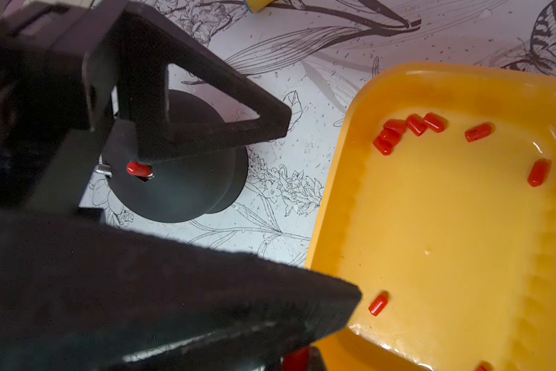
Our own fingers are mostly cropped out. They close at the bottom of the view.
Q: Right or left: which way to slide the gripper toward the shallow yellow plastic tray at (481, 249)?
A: I'd say right.
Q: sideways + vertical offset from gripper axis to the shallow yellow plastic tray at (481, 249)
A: It's 0.151 m right and 0.066 m down in the gripper's frame.
